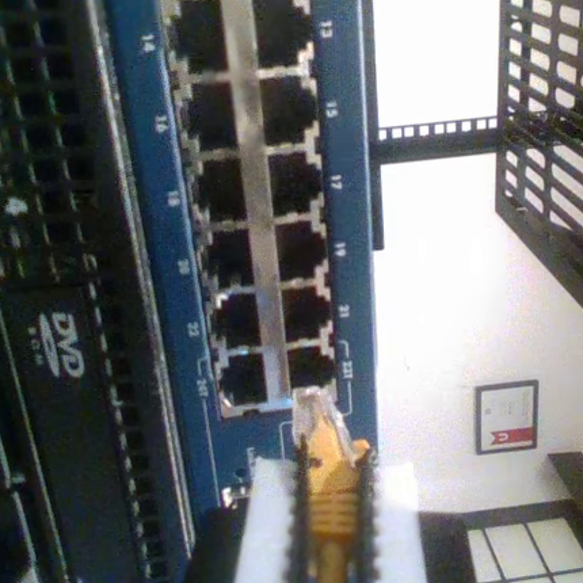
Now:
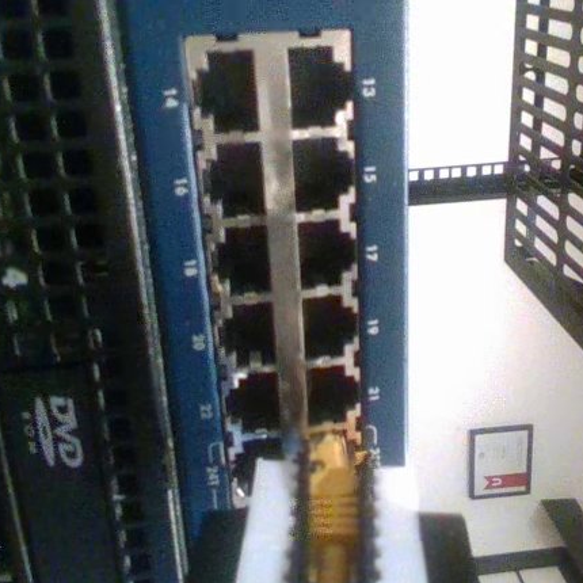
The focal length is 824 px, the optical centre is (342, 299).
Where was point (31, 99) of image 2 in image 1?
[24, 45]
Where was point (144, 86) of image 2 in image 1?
[124, 32]
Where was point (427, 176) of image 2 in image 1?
[423, 132]
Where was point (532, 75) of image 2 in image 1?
[518, 26]
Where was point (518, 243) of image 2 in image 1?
[509, 194]
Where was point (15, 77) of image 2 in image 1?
[9, 26]
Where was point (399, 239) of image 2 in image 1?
[361, 168]
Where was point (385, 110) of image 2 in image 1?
[343, 50]
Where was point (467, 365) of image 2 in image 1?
[472, 323]
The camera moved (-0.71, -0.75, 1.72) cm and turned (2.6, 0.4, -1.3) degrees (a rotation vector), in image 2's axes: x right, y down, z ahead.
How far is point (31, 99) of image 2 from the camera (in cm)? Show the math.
Same point in image 1: (24, 45)
Lens distortion: small
Without the rotation = (24, 45) rotated by (-2.6, -0.4, 1.3) degrees = (27, 78)
Shift in y = 78 - 99 = -21 px
Pixels from centre = 78 - 299 = -221 px
Depth = (focal length · move down - pixels from centre · move ahead) / shift = (824 · (-0.75) - (-221) · 1.72) / (-21) = (-618 - (-380.12)) / (-21) = -237.88 / (-21) = 11.3 cm
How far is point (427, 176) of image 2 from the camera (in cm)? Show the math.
Same point in image 1: (423, 132)
Lens distortion: small
Without the rotation = (423, 132) rotated by (-2.6, -0.4, 1.3) degrees = (420, 172)
Shift in x = 420 - 427 = -7 px, too small to triangulate
Estimated depth ≈ 93.7 cm
